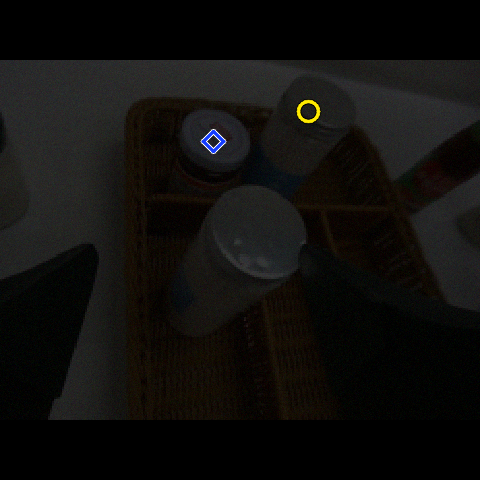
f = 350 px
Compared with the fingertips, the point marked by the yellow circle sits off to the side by 0.079m right.
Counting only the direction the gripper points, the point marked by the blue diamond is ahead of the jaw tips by 0.148m.
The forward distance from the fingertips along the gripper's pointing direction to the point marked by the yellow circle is 0.139m.
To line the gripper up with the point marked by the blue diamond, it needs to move 0.009m right.
